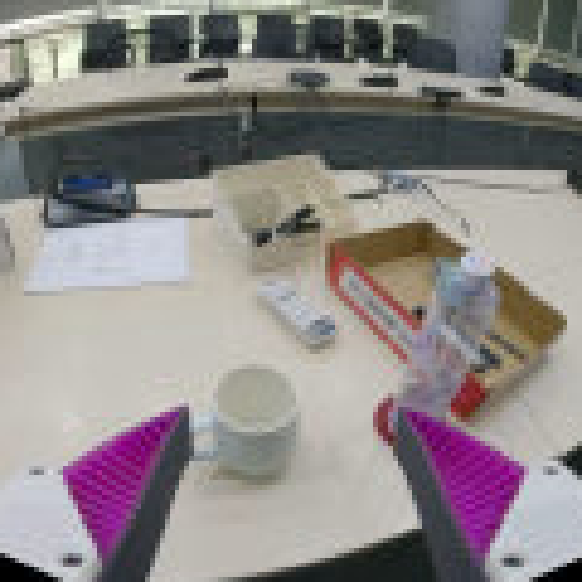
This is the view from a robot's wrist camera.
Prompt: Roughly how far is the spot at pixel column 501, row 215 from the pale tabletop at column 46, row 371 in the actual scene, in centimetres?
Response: 100.4 cm.

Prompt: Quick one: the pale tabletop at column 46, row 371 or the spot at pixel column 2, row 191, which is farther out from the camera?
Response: The spot at pixel column 2, row 191.

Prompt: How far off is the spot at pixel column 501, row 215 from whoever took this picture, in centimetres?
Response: 94.3 cm.

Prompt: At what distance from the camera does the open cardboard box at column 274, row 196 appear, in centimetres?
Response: 74.4 cm.

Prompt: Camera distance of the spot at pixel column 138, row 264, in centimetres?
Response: 69.2 cm.

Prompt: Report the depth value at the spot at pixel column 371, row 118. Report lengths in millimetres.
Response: 2123 mm.

